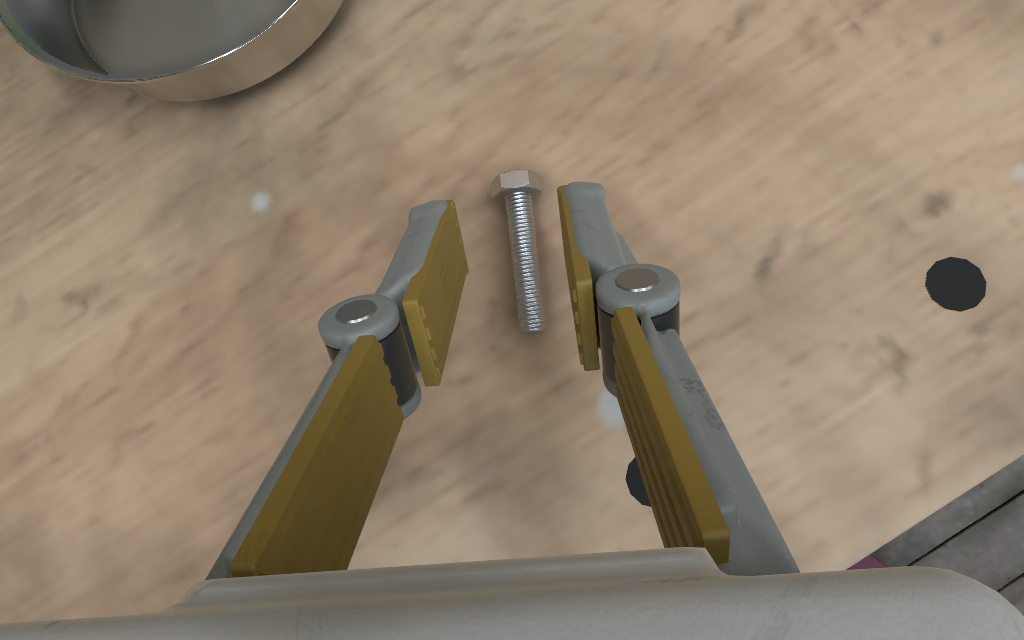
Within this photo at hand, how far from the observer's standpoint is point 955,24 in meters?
0.226

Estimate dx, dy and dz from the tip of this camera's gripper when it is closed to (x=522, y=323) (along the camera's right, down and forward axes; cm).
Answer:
(0.4, 1.9, 4.3)

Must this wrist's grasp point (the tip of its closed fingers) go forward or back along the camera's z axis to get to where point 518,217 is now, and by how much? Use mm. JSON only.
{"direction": "forward", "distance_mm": 47}

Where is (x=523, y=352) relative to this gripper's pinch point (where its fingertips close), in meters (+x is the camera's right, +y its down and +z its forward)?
(0.005, 0.029, 0.050)

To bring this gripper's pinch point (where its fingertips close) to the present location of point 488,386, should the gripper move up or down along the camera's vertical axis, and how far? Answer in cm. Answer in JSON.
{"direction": "down", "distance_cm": 4.1}

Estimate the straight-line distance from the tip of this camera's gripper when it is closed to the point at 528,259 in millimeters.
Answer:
46

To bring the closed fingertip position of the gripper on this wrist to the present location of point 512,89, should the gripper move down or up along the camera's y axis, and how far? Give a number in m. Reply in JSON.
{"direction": "up", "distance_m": 0.073}

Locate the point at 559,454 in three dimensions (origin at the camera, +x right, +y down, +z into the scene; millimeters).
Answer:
(16, 46, 213)

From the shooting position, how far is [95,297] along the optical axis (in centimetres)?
24.8

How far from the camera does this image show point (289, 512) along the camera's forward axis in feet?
0.294

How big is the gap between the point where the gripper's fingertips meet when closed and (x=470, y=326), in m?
0.060

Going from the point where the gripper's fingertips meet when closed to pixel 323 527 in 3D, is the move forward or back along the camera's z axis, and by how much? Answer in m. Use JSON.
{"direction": "back", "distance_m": 0.074}

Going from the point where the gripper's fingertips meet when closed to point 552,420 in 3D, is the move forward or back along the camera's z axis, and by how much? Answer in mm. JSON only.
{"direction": "forward", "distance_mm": 44}

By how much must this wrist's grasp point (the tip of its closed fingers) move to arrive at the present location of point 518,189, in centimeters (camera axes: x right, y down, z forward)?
(0.3, -2.9, 4.7)

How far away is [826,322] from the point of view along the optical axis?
210mm

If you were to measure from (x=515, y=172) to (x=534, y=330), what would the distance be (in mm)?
56

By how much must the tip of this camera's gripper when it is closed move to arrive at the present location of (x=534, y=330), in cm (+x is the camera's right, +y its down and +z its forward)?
(0.8, 2.1, 4.2)

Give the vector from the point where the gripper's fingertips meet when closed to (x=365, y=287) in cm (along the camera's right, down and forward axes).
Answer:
(-5.5, 0.5, 6.3)
